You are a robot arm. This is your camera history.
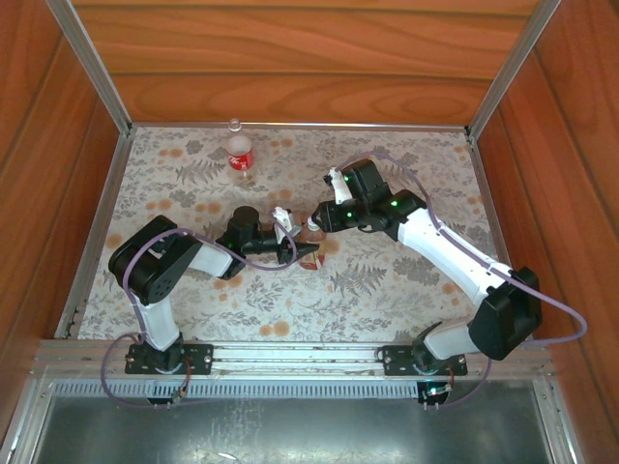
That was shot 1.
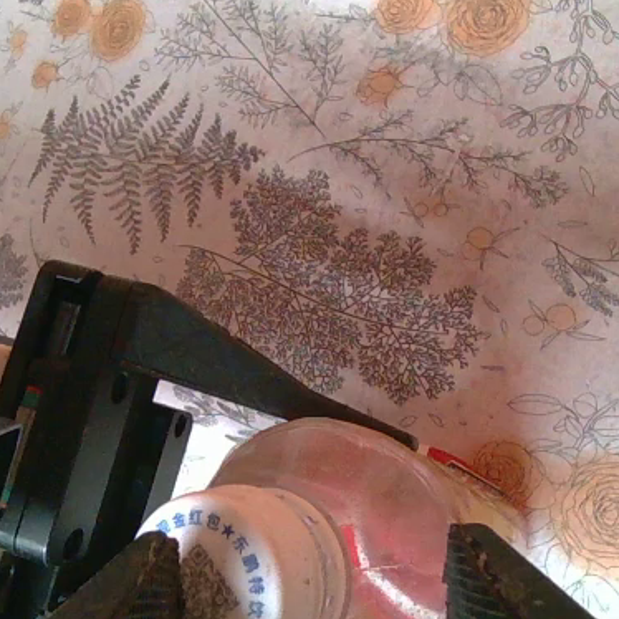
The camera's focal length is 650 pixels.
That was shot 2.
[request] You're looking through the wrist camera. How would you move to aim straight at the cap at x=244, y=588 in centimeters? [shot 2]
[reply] left 1.1 centimetres / down 0.3 centimetres
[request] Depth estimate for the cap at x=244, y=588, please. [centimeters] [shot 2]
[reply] 9.5 centimetres
